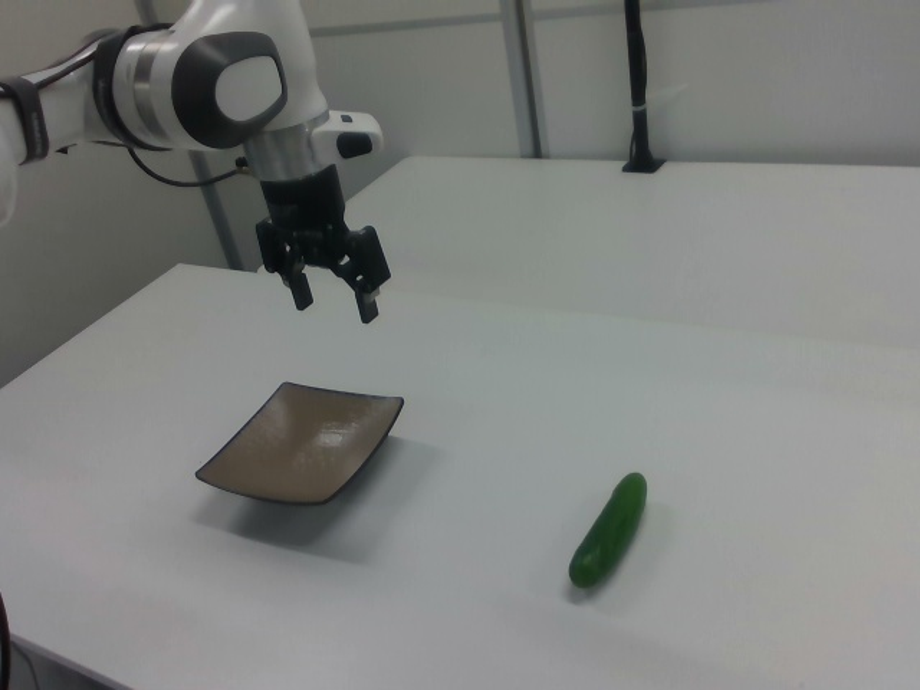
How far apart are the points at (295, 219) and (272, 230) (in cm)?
8.4
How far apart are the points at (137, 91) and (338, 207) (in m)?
0.219
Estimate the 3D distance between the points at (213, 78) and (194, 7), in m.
0.079
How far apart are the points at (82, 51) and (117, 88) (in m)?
0.066
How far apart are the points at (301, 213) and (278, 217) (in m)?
0.027
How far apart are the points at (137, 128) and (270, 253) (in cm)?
22.4
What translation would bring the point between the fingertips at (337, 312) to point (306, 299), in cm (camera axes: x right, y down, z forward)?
-3.6, -1.5, 2.0
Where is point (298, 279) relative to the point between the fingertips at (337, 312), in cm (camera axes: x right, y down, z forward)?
-4.2, -3.6, 0.4
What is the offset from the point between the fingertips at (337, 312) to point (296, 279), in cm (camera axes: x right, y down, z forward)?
-4.4, -3.6, 0.3
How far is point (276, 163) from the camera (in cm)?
79.9
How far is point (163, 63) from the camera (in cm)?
68.5
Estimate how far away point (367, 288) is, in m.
0.869
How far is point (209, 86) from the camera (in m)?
0.685
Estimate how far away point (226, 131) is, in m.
0.710
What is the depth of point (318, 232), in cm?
86.4
